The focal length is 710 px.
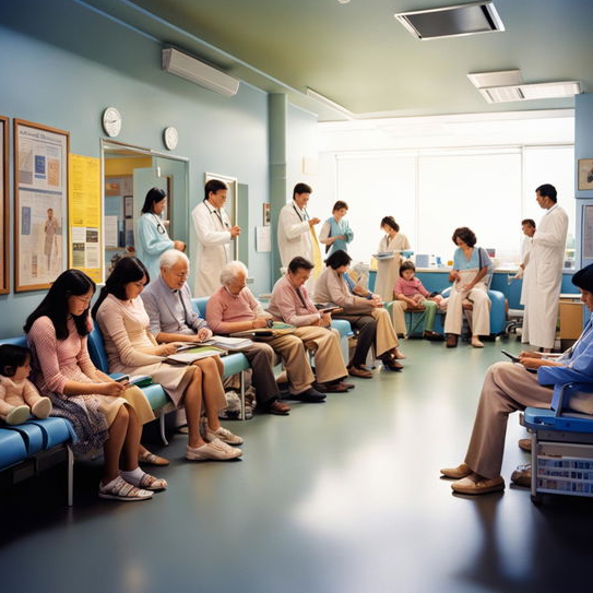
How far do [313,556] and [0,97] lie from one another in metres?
3.37

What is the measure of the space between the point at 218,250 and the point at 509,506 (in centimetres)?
398

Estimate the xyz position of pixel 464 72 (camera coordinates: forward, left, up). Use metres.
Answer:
(7.75, -1.85, 2.46)

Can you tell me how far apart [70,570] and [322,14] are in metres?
4.54

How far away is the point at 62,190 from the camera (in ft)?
16.6

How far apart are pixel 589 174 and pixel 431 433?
5211mm

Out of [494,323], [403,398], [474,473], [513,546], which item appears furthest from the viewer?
[494,323]

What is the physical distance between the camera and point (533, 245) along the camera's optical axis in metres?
7.94

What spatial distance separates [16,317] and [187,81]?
10.4ft

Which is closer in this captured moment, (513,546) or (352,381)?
(513,546)

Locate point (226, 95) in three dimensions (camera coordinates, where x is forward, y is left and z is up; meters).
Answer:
(7.46, 0.74, 2.12)

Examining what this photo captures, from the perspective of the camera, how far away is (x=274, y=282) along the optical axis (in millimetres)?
8992

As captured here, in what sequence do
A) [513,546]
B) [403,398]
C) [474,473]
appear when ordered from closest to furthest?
[513,546]
[474,473]
[403,398]

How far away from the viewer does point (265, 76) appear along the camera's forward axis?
7.75m

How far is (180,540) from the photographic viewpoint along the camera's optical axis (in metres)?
3.17

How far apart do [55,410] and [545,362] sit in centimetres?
253

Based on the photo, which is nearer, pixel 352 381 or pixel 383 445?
pixel 383 445

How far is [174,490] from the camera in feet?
12.5

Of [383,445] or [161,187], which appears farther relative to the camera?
[161,187]

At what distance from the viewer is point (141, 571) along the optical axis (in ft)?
9.40

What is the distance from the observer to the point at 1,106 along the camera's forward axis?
4477mm

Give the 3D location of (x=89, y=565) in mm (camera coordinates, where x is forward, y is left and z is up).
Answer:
(2921, 847, -1097)

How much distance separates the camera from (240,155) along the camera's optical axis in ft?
26.2
